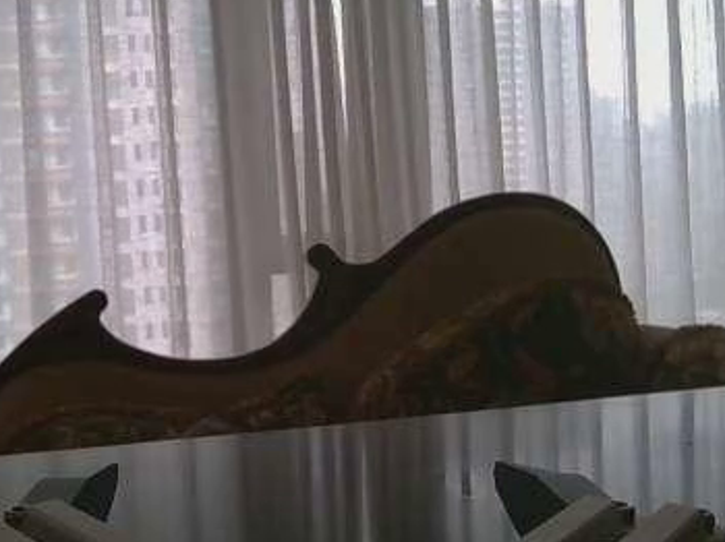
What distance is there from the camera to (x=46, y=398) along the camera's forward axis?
1.73 m

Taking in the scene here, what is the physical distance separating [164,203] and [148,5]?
604mm

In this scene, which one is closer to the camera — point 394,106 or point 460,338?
point 460,338

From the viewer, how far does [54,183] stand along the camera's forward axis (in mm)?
2344

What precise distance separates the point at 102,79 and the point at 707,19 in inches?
82.63

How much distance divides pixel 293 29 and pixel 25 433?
1553 mm

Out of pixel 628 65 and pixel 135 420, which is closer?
pixel 135 420

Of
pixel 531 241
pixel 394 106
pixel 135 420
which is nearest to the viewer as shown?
pixel 135 420

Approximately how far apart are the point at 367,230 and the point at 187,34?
0.83 metres

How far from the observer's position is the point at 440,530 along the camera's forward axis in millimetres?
451

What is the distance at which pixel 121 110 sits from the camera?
7.879 ft

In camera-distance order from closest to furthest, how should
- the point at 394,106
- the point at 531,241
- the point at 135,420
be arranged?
the point at 135,420
the point at 531,241
the point at 394,106

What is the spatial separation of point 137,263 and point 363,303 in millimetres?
799

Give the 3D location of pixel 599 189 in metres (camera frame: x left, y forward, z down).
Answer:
(-0.798, 2.898, -0.278)

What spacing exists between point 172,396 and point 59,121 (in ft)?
3.41

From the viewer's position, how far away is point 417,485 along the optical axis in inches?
21.23

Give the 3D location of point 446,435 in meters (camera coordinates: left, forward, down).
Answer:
(-0.066, 0.666, 0.133)

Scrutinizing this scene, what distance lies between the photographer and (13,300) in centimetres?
230.9

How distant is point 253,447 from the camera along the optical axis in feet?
2.05

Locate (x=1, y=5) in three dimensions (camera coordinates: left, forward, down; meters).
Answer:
(1.060, 2.297, -0.784)

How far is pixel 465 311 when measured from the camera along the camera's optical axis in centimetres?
188.7

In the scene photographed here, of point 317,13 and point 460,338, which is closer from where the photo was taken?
point 460,338

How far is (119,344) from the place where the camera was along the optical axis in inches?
73.18
